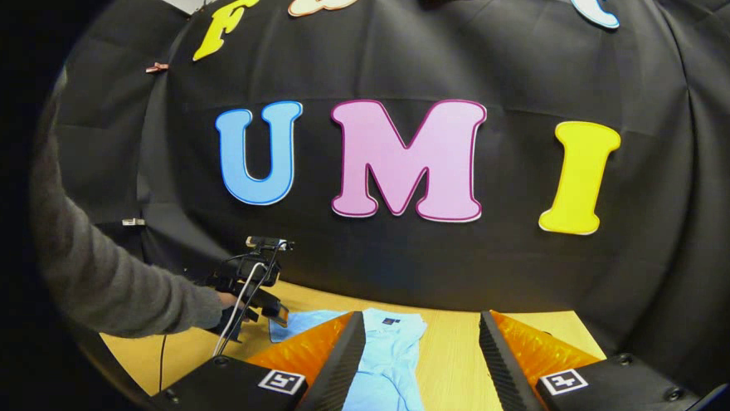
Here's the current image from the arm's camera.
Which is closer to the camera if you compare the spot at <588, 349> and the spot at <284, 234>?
The spot at <588, 349>
